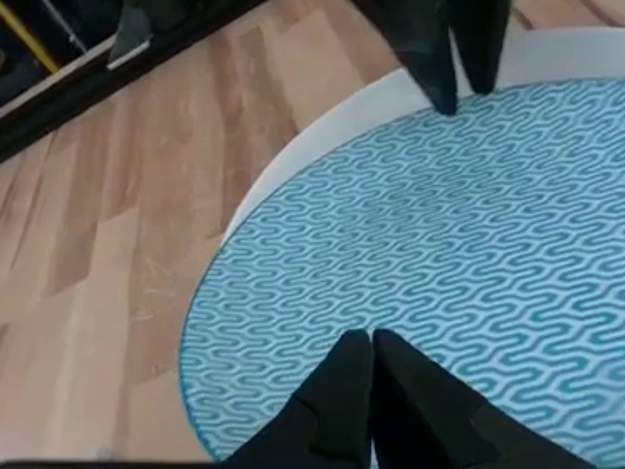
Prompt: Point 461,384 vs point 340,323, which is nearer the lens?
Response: Point 461,384

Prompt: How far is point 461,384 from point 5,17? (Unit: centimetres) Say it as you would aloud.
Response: Ninety-four centimetres

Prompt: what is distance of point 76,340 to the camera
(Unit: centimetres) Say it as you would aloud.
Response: Thirty-three centimetres

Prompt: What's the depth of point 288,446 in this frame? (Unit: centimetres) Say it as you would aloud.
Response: Six centimetres

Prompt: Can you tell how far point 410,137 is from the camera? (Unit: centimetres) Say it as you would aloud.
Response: Twenty-seven centimetres

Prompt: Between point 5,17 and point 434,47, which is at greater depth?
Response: Point 5,17

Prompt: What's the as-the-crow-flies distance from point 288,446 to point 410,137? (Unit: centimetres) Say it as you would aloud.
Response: Twenty-three centimetres

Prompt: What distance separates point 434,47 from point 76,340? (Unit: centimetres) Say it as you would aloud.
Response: Twenty-six centimetres

